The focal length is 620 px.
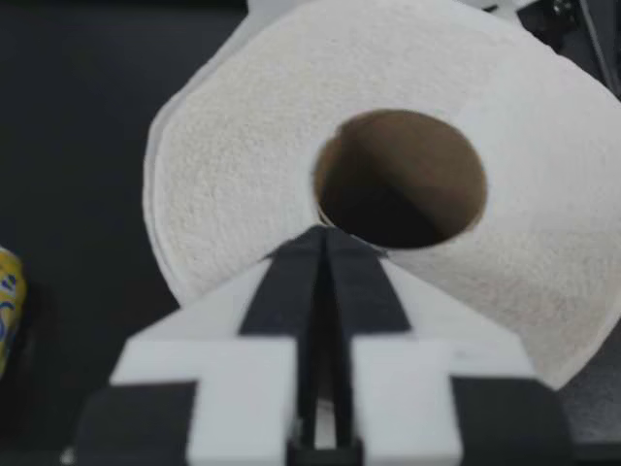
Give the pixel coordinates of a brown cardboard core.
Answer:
(408, 146)

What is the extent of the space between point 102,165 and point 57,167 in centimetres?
2.8

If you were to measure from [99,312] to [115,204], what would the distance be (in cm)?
6.5

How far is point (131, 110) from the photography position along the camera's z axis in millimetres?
388

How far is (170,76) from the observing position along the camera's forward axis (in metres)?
0.397

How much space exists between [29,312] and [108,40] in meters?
0.186

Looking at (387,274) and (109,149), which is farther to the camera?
(109,149)

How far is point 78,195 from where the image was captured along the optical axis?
1.204 ft

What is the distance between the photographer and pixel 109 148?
1.241 ft

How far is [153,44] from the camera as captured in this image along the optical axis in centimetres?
40.7

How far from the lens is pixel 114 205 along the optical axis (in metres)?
0.361

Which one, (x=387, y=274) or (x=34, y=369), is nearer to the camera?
(x=387, y=274)

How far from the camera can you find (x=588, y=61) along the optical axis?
16.01 inches

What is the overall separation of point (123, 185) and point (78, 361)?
0.341ft

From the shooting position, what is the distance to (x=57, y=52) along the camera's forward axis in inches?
16.00

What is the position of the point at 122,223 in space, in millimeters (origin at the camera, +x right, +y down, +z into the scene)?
(-119, -3, 355)

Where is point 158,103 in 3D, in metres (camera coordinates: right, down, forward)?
(-0.107, -0.079, 0.389)
